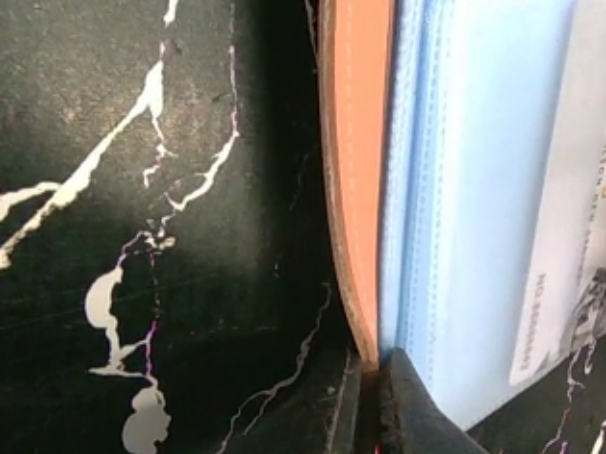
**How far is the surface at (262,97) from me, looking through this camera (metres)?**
0.121 metres.

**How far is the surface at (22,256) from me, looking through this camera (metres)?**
0.108 metres.

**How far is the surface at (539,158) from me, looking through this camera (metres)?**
0.142 metres.

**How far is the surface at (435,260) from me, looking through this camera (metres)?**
0.131 metres.

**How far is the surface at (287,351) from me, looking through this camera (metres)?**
0.143 metres.

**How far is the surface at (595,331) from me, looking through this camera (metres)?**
0.187 metres.

